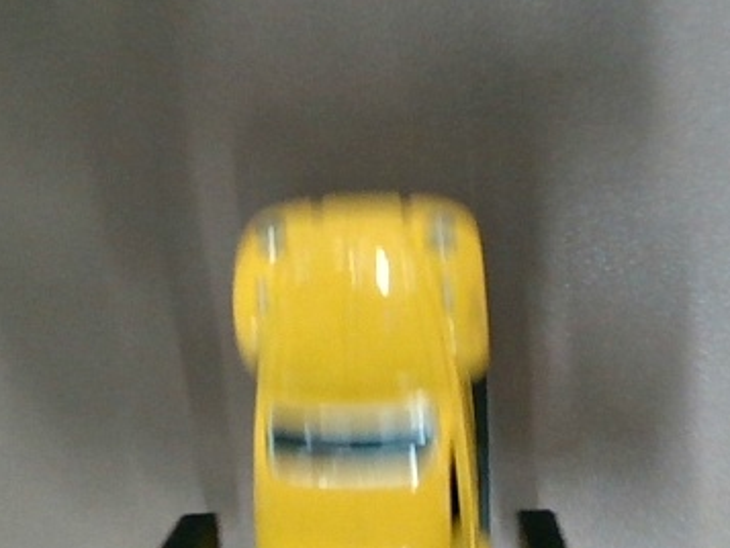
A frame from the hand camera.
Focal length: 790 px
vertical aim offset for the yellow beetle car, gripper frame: up: 58mm
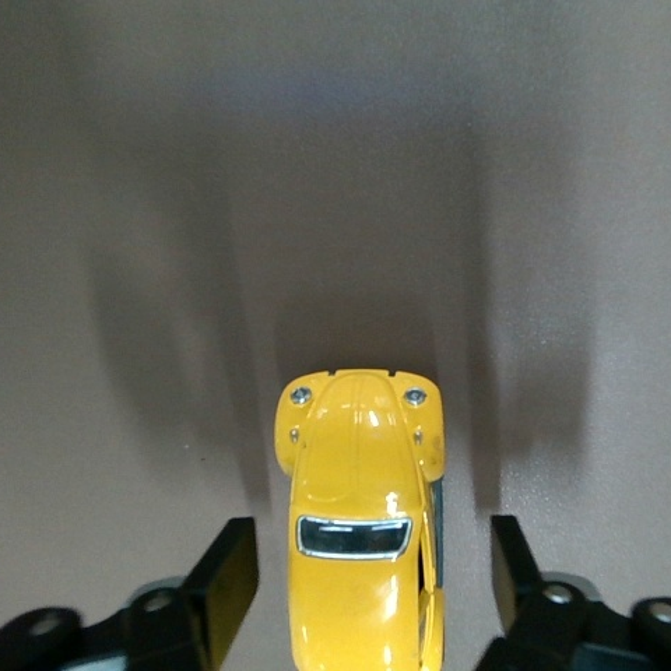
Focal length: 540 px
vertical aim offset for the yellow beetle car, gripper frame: up: 41mm
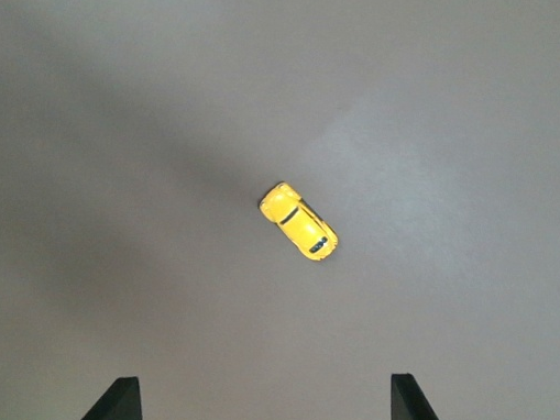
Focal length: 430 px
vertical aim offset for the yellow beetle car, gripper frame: up: 42mm
